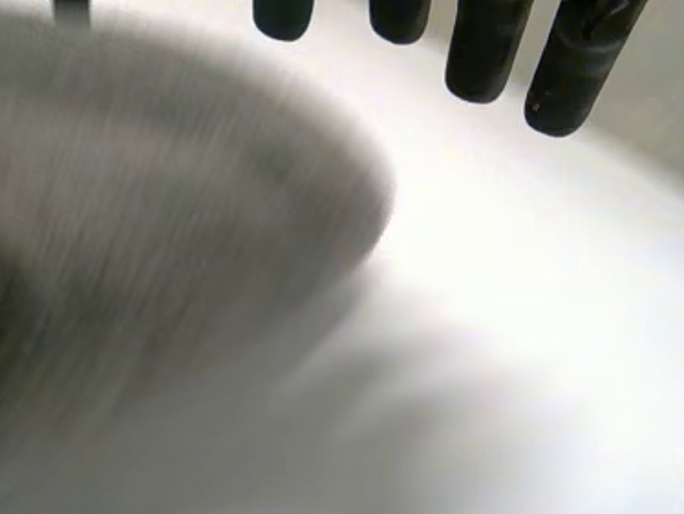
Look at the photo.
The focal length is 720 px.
Which is the closer of the two, the spot at pixel (622, 427) or the spot at pixel (547, 161)? Format: JSON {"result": "spot at pixel (622, 427)"}
Looking at this photo, what's the depth of the spot at pixel (655, 408), in mm? A rough figure will do. Format: JSON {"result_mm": 279}
Say the depth of the spot at pixel (642, 114). I need it in mm. A rough figure will do. Format: JSON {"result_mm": 635}
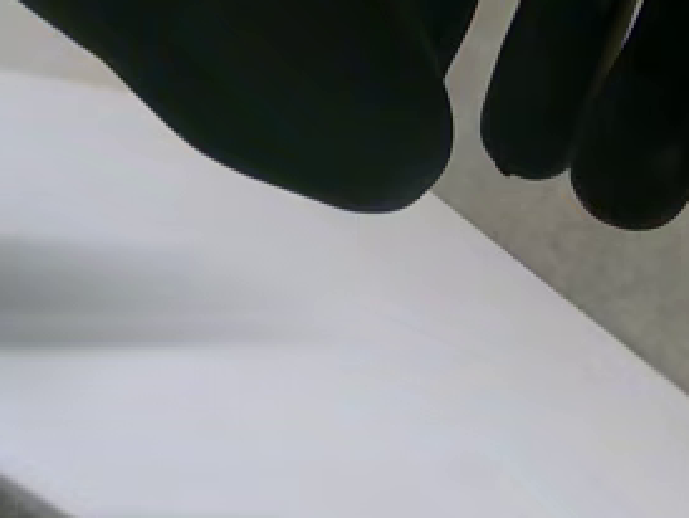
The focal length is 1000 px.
Which is the closer of the two, the spot at pixel (300, 295) or the spot at pixel (549, 315)? Format: JSON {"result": "spot at pixel (300, 295)"}
Looking at this photo, what's the depth of the spot at pixel (453, 403), in mm? A rough figure will do. Format: JSON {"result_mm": 532}
Say the depth of the spot at pixel (38, 514). I need it in mm. A rough figure will do. Format: JSON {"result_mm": 333}
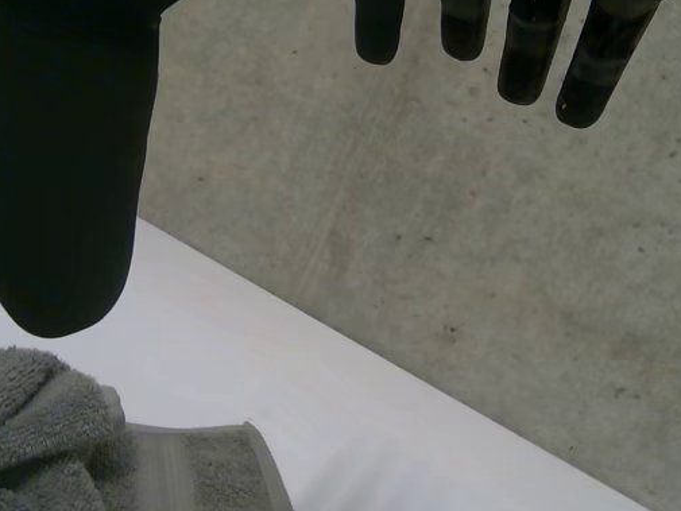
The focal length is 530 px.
Looking at this photo, what's the depth of the spot at pixel (273, 263), in mm? A rough figure will do. Format: JSON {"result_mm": 756}
Say the depth of the spot at pixel (175, 72). I need it in mm. A rough figure will do. Format: JSON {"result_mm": 792}
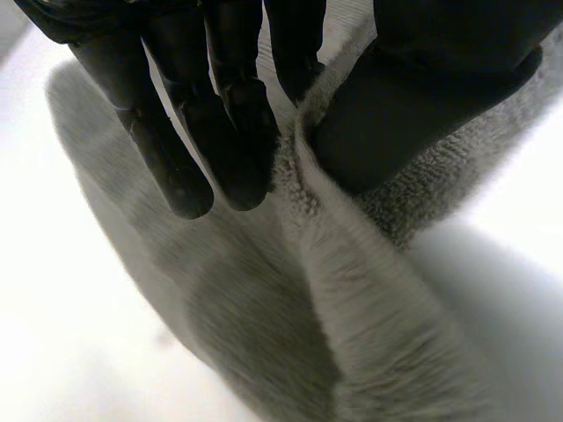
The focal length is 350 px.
Looking at this photo, what's the depth of the spot at pixel (3, 220), in mm? A rough figure will do. Format: JSON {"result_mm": 340}
Say the depth of the spot at pixel (39, 265). I need it in mm. A rough figure will do. Format: JSON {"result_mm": 286}
